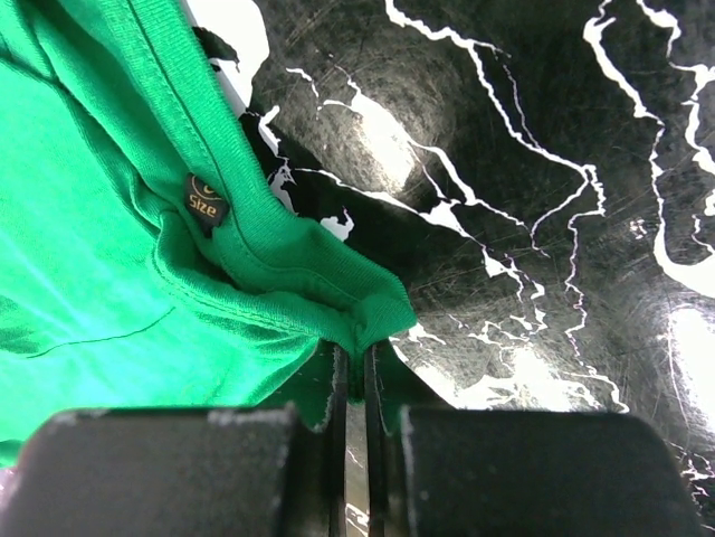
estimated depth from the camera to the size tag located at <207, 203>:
13 centimeters
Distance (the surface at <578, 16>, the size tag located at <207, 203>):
10 centimeters
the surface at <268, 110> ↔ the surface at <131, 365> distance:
16 centimeters
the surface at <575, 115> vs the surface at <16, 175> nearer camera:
the surface at <575, 115>
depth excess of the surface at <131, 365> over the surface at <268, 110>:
10 centimeters
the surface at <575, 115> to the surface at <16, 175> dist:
17 centimeters
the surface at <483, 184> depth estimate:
11 centimeters
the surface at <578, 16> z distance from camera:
8 centimeters
